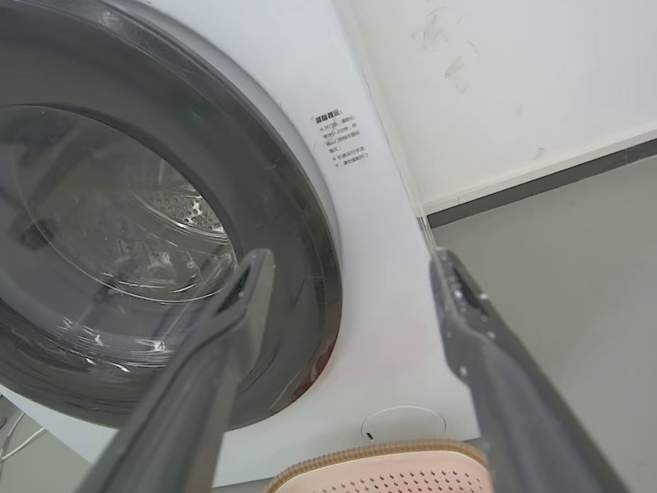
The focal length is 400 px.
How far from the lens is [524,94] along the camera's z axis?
86.0cm

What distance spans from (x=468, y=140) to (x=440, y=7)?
301 millimetres

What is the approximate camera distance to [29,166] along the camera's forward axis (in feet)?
1.325

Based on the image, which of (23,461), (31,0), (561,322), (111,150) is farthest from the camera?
(23,461)

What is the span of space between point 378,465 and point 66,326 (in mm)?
416

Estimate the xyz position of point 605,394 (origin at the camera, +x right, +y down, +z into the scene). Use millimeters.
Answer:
(393, 211, 542)

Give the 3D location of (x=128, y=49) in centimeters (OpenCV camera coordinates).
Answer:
(-12.9, -12.8, 25.6)

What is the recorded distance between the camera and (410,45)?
841 mm

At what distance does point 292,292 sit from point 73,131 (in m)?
0.255

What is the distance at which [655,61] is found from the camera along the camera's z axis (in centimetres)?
77.8

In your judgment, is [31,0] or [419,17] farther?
[419,17]

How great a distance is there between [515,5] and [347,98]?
68.9 centimetres

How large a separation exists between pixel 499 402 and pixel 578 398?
0.619 meters

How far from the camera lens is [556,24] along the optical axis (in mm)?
770

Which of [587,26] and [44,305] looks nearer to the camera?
[44,305]

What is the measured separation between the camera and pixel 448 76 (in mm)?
867

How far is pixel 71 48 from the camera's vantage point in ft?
0.869

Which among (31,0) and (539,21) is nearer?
(31,0)

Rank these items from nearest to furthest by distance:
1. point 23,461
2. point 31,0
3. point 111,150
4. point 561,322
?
point 31,0 < point 111,150 < point 561,322 < point 23,461

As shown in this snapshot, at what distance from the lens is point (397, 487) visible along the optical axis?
1.644 feet

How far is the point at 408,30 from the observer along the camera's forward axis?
824mm

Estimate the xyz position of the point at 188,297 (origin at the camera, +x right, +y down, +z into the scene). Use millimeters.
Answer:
(-173, 62, 500)

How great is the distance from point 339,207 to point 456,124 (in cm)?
68.9
